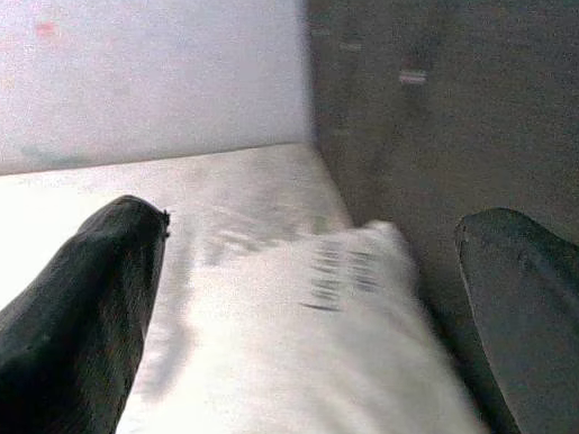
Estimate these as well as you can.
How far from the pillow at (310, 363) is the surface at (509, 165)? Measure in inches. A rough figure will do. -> I get 9 inches.
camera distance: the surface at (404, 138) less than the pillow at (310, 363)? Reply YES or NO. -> NO
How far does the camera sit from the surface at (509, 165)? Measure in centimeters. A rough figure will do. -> The camera is 34 centimeters from the surface at (509, 165).
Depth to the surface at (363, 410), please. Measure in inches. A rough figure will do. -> About 14 inches.
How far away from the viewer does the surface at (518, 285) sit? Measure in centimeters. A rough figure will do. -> Approximately 8 centimeters.
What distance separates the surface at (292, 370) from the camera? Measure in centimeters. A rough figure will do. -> The depth is 41 centimeters.
